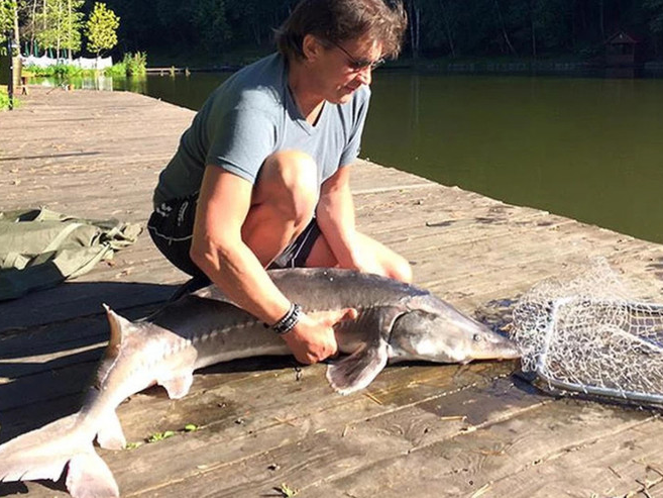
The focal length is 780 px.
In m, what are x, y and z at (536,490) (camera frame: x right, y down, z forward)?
(0.57, 0.67, 2.19)

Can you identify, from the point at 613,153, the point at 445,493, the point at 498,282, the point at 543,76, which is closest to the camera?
the point at 445,493

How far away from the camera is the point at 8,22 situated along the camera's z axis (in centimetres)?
1752

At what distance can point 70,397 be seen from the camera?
8.92 ft

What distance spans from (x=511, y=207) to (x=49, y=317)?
3354mm

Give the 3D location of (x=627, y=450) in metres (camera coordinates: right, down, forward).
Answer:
(0.90, 0.61, 2.40)

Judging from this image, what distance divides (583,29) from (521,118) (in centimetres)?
3136

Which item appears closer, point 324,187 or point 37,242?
point 324,187

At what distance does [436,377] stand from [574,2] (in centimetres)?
5004

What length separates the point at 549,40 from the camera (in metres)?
47.8

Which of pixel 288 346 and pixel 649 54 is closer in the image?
pixel 288 346

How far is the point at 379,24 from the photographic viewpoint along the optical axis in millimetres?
2531

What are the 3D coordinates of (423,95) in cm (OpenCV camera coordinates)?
(364, -608, 3116)

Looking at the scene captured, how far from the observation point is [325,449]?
2410 mm

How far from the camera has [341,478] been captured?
88.9 inches

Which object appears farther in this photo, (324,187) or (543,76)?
(543,76)

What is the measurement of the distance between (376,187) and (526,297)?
2958 millimetres

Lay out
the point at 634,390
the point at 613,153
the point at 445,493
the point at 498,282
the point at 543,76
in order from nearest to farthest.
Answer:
the point at 445,493
the point at 634,390
the point at 498,282
the point at 613,153
the point at 543,76

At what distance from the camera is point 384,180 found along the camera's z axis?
267 inches

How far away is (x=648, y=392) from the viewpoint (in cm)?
271

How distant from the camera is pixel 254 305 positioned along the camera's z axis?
2.63 metres

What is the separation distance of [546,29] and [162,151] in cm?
4294

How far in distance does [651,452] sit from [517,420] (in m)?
0.41
